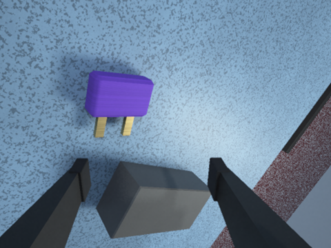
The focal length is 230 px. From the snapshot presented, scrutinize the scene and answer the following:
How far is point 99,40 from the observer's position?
0.454 ft

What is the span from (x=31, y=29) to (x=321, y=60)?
35.9cm

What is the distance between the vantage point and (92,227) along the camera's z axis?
8.35 inches

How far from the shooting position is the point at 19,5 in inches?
4.22

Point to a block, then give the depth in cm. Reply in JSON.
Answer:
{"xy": [150, 199], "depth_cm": 18.4}

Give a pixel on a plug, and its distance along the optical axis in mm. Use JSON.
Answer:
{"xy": [117, 98], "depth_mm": 146}

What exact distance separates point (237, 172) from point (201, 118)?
0.15 m

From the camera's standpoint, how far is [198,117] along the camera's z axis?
9.01 inches

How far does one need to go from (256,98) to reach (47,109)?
0.23 meters

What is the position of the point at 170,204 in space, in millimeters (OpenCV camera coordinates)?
(5, 73, 205)

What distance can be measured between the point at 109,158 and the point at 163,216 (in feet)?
0.24

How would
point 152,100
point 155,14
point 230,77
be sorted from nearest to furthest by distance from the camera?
point 155,14 → point 152,100 → point 230,77

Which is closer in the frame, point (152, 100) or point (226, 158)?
point (152, 100)

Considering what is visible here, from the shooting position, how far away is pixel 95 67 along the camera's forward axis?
14.4 centimetres

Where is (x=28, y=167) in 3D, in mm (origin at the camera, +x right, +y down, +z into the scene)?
(-94, 30, 148)

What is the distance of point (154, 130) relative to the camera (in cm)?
20.3

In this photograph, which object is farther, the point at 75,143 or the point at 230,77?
the point at 230,77

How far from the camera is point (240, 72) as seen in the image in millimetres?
236

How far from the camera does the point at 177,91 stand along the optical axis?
19.7cm
